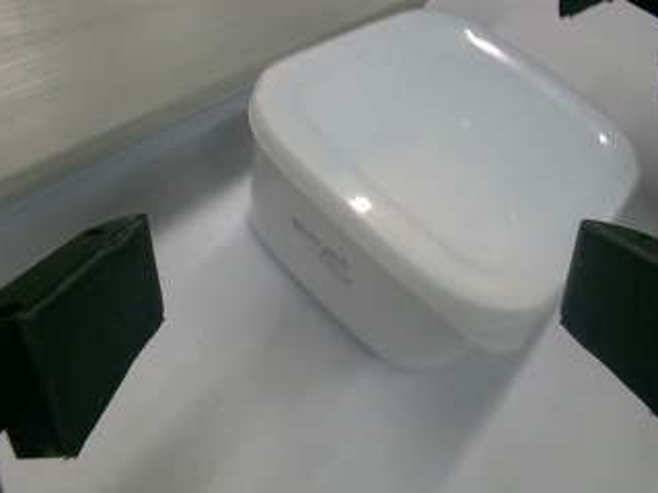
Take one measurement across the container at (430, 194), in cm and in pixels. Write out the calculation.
True span ≈ 12.8 cm
Edge pixels: (326, 307), (508, 48)
Span in pixels = √((508 - 326)² + (307 - 48)²) = 317 px
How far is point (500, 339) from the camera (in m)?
0.124
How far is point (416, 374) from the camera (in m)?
0.170
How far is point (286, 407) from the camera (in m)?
0.152
